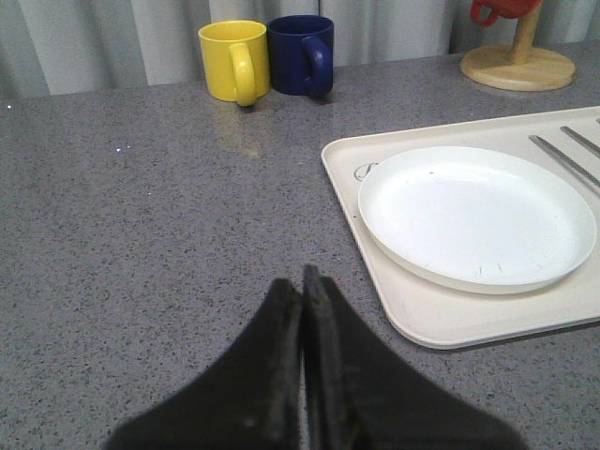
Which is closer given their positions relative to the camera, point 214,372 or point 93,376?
point 214,372

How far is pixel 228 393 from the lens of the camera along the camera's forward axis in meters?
0.068

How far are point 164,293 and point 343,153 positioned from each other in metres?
0.247

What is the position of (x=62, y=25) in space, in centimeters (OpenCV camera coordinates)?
(-31.7, -23.8, 61.7)

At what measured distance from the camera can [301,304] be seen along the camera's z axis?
0.114 metres

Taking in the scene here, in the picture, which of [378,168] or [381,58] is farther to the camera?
[381,58]

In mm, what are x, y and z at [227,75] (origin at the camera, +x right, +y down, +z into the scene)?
(-95, -166, 596)

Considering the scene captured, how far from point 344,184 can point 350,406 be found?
394mm

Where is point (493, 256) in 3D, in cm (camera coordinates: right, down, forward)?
(15.2, 4.1, 36.5)

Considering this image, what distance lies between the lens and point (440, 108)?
0.584 m

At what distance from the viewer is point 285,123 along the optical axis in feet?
1.866

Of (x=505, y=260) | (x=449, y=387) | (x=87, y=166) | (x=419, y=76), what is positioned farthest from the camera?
(x=419, y=76)

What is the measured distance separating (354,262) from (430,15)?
0.480 meters

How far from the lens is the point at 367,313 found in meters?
0.329

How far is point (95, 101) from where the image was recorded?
25.10 inches

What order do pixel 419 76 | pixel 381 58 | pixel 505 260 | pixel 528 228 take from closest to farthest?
pixel 505 260 < pixel 528 228 < pixel 419 76 < pixel 381 58

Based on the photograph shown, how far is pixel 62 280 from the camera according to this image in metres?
0.365

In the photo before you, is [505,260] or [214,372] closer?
[214,372]

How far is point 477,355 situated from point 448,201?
6.40 inches

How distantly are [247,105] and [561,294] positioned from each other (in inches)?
16.30

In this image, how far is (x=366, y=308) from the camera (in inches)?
13.08

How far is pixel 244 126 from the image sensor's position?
0.566m

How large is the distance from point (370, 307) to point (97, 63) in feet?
1.794
